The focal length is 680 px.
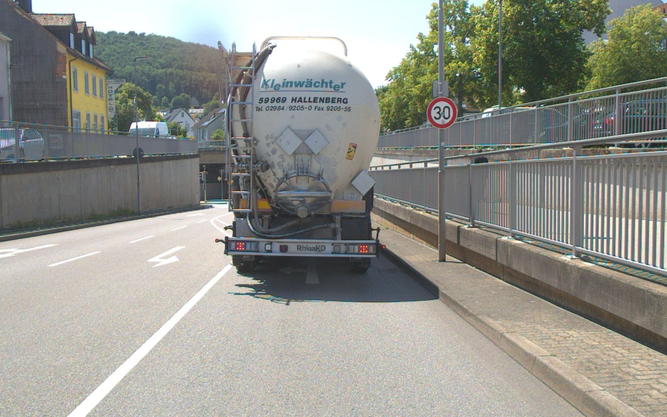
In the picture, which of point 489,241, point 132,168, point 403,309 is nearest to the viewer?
point 403,309

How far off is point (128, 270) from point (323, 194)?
5037 mm

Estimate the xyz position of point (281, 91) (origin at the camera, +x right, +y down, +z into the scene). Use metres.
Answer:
(-0.79, -1.69, 10.12)

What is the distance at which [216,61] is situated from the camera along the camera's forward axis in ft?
32.6

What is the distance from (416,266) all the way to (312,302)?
3.88 metres

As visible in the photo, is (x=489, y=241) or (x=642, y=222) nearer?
(x=642, y=222)

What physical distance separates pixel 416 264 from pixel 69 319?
7.00m

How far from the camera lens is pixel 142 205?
3963 cm

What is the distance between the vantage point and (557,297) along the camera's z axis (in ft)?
27.4

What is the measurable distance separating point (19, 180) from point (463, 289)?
18.0 meters

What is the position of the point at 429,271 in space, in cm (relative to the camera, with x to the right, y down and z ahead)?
(170, 105, 1197)

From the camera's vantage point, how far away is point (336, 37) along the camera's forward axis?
1082 centimetres

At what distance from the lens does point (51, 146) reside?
83.9 feet

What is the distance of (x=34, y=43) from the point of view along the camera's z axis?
164ft

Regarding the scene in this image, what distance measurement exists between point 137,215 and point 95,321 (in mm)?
28804

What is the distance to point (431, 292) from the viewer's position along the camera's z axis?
10.4m

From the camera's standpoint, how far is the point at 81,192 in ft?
94.9

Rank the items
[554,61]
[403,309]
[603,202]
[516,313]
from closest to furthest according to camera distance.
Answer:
[603,202]
[516,313]
[403,309]
[554,61]

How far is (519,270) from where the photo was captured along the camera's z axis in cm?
970

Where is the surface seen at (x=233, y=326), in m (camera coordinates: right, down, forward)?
(-1.14, 1.27, 7.66)

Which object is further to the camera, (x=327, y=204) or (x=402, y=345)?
(x=327, y=204)

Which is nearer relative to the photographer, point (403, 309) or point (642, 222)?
point (642, 222)

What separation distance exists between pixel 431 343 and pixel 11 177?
19070 mm
